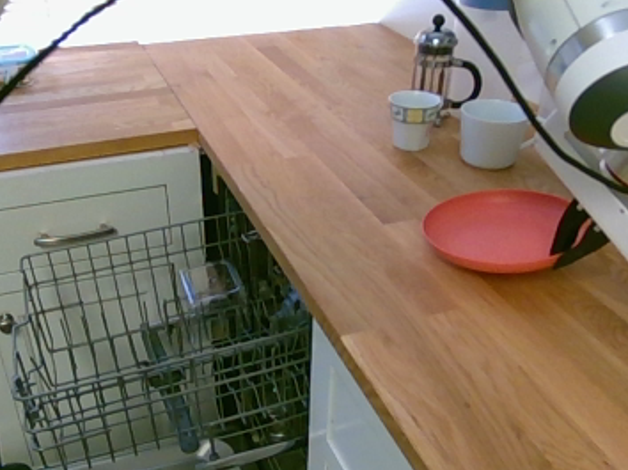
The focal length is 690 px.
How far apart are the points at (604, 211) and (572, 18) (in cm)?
22.0
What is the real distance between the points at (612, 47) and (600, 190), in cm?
20.8
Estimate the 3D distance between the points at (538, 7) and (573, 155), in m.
0.19
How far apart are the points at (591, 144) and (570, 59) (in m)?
0.07
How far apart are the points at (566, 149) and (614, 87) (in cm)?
21.2
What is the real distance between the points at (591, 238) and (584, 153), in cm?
8.8
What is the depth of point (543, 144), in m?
0.71
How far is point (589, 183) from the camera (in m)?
0.66
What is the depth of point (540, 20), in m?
0.53
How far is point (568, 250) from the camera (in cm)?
72.7
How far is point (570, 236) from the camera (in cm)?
71.9
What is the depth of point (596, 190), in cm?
65.8
